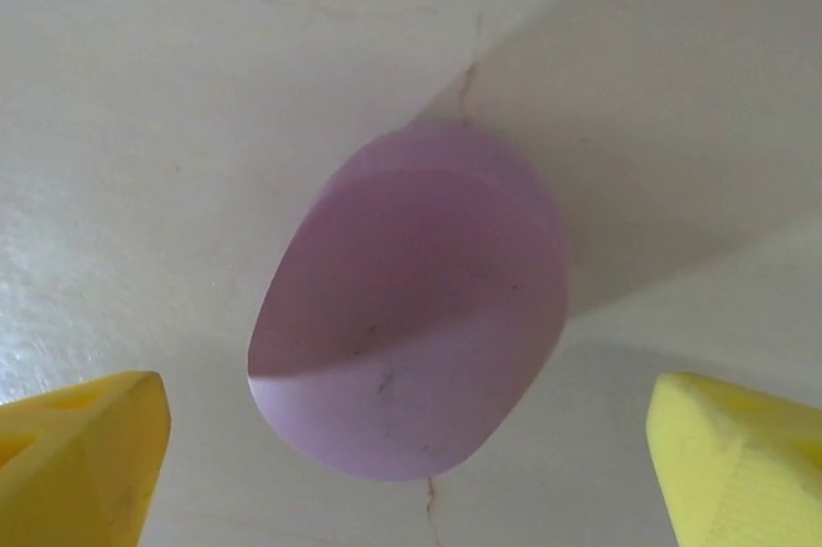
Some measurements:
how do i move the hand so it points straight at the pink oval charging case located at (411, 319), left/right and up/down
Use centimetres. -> 0.0 right, 2.1 up
